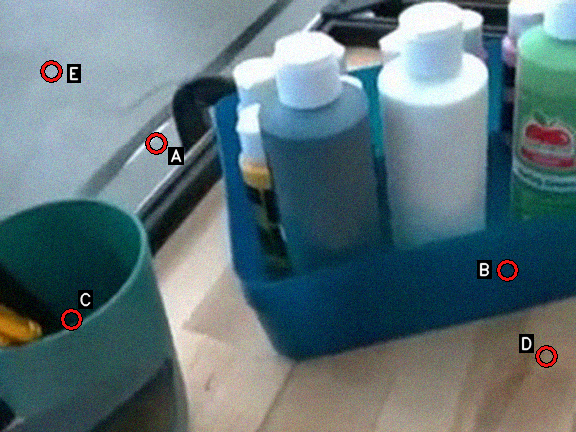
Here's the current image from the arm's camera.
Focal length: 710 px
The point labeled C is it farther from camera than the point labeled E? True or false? False.
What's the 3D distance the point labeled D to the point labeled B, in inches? 1.9 inches.
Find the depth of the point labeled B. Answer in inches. 13.9 inches.
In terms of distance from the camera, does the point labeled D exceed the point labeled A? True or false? False.
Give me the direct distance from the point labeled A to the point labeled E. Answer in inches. 28.7 inches.
